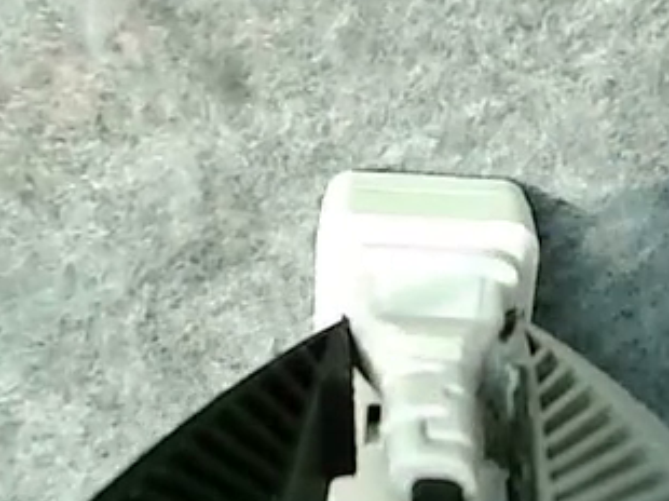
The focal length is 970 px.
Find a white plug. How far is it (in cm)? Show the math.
Location: (428, 260)
Edge pixels: (413, 483), (432, 175)
Apparent span = √((432 − 413)² + (483 − 175)²) = 309 px
True span ≈ 3.6 cm
Depth = focal length × true span ÷ apparent span = 970 × 3.6 ÷ 309 = 11.3 cm
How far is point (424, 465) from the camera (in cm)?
11.0
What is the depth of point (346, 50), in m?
0.111
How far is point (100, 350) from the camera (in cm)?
13.2
